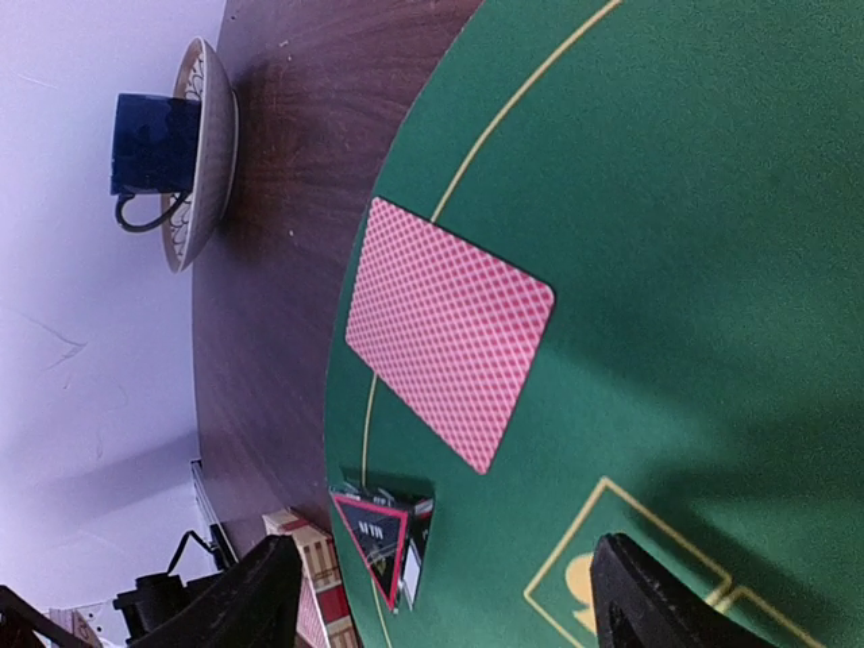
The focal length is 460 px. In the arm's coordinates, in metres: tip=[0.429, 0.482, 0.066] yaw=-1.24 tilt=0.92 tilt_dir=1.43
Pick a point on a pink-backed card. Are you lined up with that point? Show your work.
Pink-backed card: at (446, 320)
Where the gripper would land if lowered straight down: (554, 511)
Offset right in the picture ≈ -0.041 m
Offset up in the picture ≈ 0.052 m
Picture right, in the arm's axes = (cos(yaw), sin(yaw)) = (cos(-1.24), sin(-1.24)) = (0.325, -0.946)
Picture up, in the arm's axes = (-sin(yaw), cos(yaw)) = (0.946, 0.325)
Move = offset right × picture right + offset up × picture up = -0.041 × (0.325, -0.946) + 0.052 × (0.946, 0.325) = (0.036, 0.056) m
Target = tip + move = (0.429, 0.482) + (0.036, 0.056) = (0.465, 0.538) m
Distance to move = √(0.036² + 0.056²) = 0.067 m
Lined up (within 0.02 m)? 0.067 ≥ 0.02, so no
